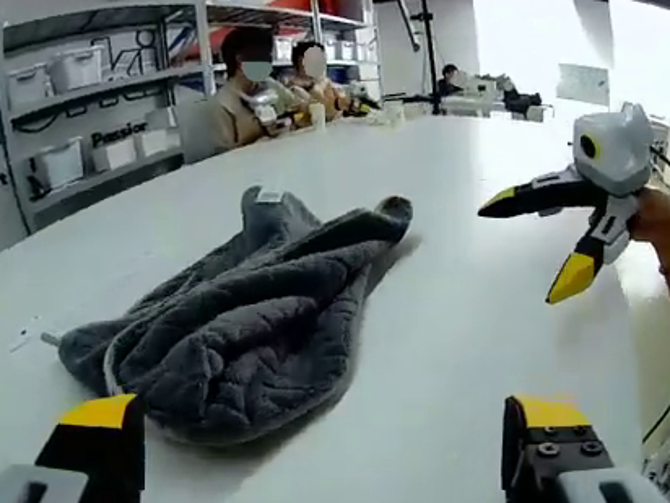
Does the point at [298, 132] sit beyond the 4000 millimeters mark from the camera?
=> no
Depth of the point at [186, 347] from the viewer? A rough figure will do.
=> It's roughly 184 millimeters from the lens.
Quick one: depth of the point at [496, 246]? A rough figure will do.
=> I'd say 382 millimeters.
Does the camera see the point at [208, 454] at a greater distance than the point at [88, 31]?
=> no
Depth-wise, which is further back, the point at [78, 87] or the point at [439, 384]?
=> The more distant is the point at [78, 87].
I want to know how far the point at [186, 347] is from the point at [298, 132]. A rough figure will do.
=> Estimated: 1480 millimeters.
